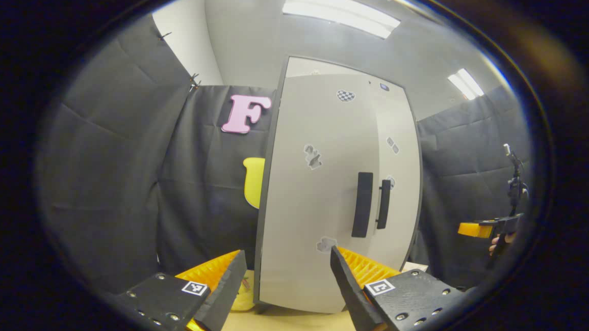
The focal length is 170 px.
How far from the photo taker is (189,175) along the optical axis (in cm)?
65.1

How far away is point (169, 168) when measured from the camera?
0.627 meters

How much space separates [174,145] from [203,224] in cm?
46.9

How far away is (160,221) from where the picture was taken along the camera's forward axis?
55.1 cm

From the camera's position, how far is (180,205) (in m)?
0.616

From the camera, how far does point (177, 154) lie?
2.132 ft

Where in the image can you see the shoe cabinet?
(318, 230)

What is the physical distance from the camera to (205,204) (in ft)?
2.112

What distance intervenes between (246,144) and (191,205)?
42.5 centimetres

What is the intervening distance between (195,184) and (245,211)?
0.273 m

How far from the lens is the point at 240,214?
0.671 metres

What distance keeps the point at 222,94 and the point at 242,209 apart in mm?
696

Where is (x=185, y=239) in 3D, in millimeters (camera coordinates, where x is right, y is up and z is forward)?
(-531, -409, 584)

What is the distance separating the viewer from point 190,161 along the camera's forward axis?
66.3 cm

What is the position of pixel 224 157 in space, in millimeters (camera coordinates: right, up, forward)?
(-324, 46, 707)
